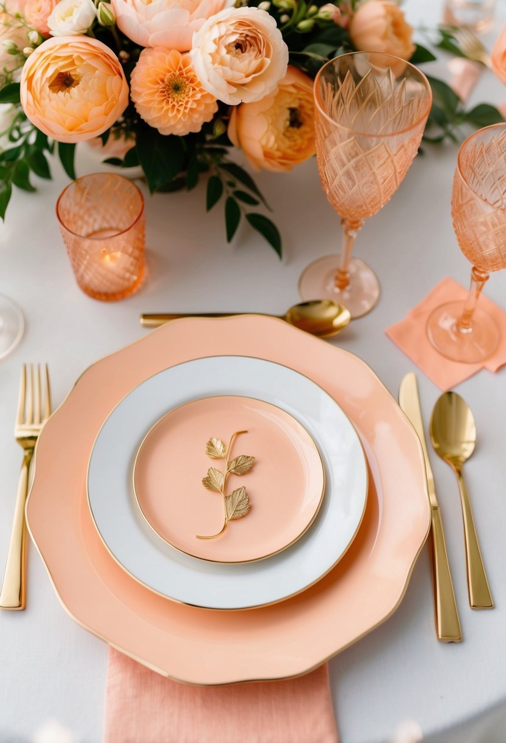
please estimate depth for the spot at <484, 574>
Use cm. 81.0 centimetres.
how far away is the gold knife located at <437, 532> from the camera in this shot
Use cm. 82.4 centimetres from the camera.
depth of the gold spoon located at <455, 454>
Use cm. 87.4 centimetres, roughly.
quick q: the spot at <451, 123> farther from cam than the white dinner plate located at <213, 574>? Yes
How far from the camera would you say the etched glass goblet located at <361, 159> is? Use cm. About 86.2 centimetres.
